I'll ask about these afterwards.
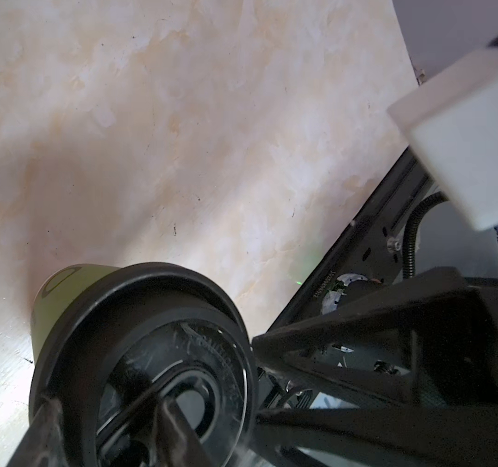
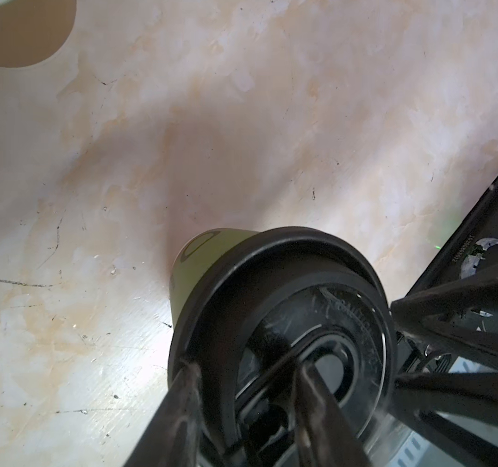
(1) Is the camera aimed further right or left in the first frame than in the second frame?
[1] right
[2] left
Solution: 1
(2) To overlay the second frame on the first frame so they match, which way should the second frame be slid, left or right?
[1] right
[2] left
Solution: 2
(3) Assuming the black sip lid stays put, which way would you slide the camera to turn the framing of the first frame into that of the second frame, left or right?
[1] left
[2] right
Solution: 1
